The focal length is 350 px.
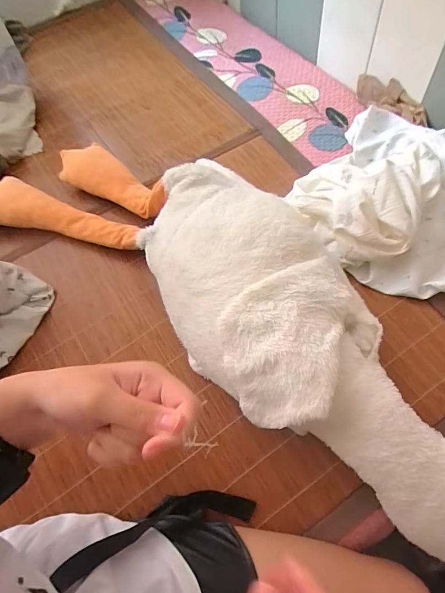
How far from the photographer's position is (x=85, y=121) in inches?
37.50

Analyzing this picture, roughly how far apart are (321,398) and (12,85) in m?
1.035

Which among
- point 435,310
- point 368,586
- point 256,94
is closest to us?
point 368,586

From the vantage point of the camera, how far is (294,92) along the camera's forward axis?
91.5 centimetres

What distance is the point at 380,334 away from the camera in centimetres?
44.4

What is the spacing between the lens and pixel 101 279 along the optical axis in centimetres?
70.0

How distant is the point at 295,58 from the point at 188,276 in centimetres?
79.5

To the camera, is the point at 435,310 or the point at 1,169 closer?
the point at 435,310

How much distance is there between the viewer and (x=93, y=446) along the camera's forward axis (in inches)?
9.15

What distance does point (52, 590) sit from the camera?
1.014 ft

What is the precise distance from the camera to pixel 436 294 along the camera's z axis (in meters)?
0.572

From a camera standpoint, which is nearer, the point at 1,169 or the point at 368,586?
the point at 368,586

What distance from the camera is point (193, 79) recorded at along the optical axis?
3.291ft

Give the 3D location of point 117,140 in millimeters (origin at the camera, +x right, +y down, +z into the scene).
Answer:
(-236, -352, 911)

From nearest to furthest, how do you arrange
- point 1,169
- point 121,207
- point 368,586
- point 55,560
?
1. point 55,560
2. point 368,586
3. point 121,207
4. point 1,169

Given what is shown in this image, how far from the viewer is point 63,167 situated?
0.817 m

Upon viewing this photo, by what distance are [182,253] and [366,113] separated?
21.73 inches

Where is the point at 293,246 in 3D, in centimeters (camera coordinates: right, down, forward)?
(9.5, -6.0, 46.0)

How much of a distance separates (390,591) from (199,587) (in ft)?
0.785

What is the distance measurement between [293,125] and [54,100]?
0.616m

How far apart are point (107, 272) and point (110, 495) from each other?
15.45 inches

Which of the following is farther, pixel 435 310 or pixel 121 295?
pixel 121 295

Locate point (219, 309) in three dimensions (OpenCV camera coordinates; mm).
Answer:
(-1, 21, 465)
